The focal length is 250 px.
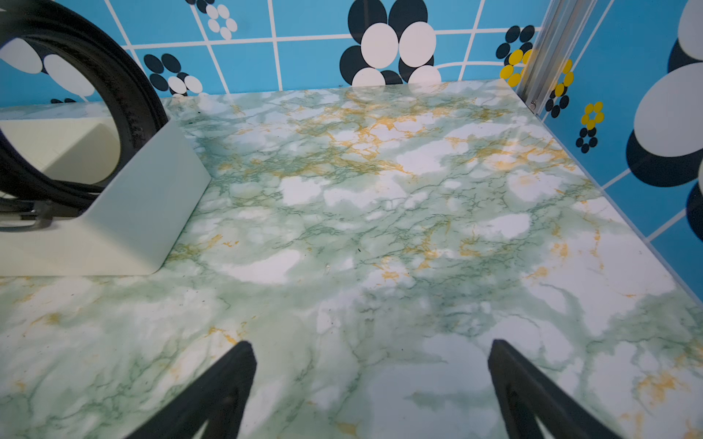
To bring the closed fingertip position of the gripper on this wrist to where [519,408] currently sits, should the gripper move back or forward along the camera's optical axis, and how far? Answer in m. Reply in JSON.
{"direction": "back", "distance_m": 0.018}

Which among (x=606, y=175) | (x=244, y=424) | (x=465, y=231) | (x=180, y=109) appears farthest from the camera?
(x=180, y=109)

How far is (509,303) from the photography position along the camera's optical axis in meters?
0.18

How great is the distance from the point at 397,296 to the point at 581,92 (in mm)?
395

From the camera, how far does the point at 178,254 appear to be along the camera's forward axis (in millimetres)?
214

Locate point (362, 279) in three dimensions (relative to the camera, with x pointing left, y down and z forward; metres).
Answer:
(0.001, 0.048, 0.196)

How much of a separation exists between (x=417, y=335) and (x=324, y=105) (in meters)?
0.33

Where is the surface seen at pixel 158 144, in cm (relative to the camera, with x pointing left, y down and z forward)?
(17.4, -5.6, 20.7)

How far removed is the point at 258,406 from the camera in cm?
14.7

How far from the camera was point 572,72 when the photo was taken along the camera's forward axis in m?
0.36

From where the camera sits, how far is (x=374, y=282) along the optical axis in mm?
195

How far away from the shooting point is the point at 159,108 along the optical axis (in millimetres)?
215

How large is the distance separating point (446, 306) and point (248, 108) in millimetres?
374

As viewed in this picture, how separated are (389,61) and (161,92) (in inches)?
14.97

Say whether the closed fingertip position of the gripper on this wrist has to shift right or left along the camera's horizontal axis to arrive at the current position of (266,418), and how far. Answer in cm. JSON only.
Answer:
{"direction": "left", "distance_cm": 5.8}

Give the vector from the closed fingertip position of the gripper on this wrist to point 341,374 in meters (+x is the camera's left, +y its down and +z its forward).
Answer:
(0.015, 0.044, 0.061)

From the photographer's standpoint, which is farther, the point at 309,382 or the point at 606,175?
the point at 606,175

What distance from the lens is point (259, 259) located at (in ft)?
0.68

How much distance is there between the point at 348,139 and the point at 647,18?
0.34 meters

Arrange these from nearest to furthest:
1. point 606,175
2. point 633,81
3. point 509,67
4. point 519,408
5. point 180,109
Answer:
1. point 519,408
2. point 633,81
3. point 606,175
4. point 180,109
5. point 509,67

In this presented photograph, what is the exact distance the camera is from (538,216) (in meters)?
0.23

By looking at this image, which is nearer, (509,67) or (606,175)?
(606,175)

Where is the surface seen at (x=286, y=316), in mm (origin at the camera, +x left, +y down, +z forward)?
(57, 69, 179)

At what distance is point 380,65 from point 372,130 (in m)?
0.14

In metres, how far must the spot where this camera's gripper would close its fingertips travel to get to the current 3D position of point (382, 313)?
0.09

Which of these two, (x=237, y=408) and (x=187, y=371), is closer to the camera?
(x=237, y=408)

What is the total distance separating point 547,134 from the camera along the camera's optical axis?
31.3 cm
